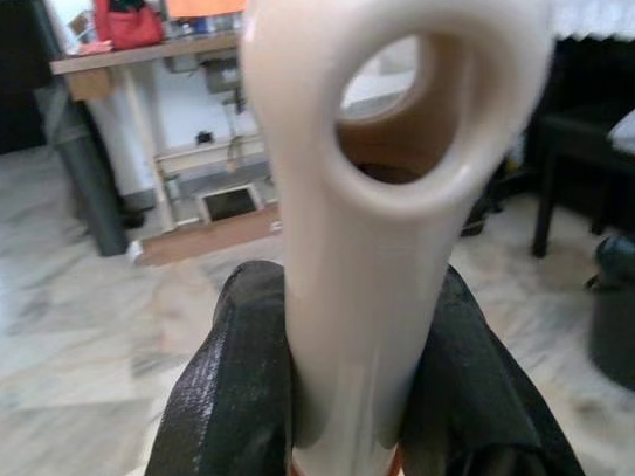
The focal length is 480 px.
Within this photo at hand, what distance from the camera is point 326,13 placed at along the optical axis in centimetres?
5.0

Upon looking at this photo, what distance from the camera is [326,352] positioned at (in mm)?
63

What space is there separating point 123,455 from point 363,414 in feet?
3.602

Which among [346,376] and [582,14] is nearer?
[346,376]

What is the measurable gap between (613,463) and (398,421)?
41.55 inches

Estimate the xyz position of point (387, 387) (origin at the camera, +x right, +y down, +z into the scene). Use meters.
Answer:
(0.010, 0.021, 0.068)

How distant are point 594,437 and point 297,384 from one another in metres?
1.088

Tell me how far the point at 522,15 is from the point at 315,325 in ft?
0.141

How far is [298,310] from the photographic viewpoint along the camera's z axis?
62mm

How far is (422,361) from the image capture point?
0.074m

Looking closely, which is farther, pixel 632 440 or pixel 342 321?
pixel 632 440

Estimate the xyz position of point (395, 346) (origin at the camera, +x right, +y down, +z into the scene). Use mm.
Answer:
(10, 14, 63)

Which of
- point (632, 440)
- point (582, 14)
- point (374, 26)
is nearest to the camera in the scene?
point (374, 26)

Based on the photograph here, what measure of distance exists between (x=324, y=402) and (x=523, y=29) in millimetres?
54

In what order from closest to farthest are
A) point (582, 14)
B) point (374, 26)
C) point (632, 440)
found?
1. point (374, 26)
2. point (632, 440)
3. point (582, 14)

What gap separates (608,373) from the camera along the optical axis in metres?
1.042

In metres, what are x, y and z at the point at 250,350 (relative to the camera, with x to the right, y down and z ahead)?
(-0.010, 0.016, 0.067)

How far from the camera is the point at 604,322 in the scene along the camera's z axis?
101.6 cm

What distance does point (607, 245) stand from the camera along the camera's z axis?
1049 millimetres

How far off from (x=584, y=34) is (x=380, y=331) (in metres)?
1.460

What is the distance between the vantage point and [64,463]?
977 millimetres

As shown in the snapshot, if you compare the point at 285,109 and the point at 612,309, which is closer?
the point at 285,109

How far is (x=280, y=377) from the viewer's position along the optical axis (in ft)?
0.213
